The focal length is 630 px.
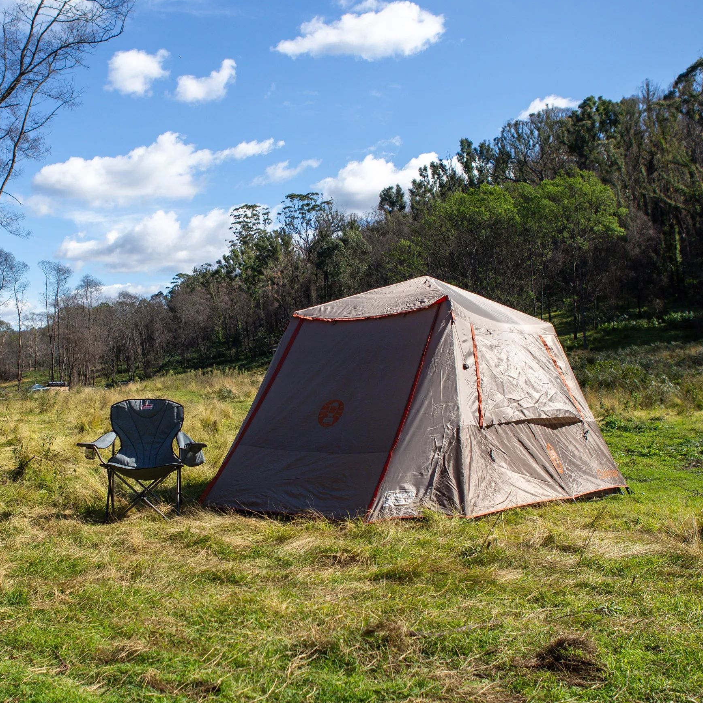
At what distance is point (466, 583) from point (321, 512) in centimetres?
181

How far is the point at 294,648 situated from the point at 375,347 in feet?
11.1

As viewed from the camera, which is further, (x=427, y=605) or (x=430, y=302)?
(x=430, y=302)

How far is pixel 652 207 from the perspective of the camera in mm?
35012

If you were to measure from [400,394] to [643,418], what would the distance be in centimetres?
654

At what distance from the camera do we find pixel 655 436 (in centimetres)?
883

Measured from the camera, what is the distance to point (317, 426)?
5673 millimetres

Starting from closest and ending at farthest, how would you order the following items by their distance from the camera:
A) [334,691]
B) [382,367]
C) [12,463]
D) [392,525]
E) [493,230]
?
[334,691] → [392,525] → [382,367] → [12,463] → [493,230]

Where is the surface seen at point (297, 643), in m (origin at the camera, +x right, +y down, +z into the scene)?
(-0.24, 1.30, 2.79)

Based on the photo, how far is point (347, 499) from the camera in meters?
5.09

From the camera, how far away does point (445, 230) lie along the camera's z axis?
2704cm

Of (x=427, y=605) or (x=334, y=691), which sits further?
(x=427, y=605)

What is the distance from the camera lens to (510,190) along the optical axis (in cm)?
2948

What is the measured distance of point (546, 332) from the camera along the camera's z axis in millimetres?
6739

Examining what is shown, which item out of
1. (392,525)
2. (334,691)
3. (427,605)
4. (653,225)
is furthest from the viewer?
(653,225)

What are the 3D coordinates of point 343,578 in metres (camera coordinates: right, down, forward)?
(-0.05, 1.33, 3.69)

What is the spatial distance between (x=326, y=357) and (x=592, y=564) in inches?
120

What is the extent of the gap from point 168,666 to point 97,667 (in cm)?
29

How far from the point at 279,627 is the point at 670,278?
3358 cm

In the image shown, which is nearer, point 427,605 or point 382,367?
point 427,605

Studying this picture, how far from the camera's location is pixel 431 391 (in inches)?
213

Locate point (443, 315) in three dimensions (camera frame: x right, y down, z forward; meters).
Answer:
(0.82, -0.32, 5.70)

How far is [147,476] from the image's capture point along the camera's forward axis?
5.25 metres
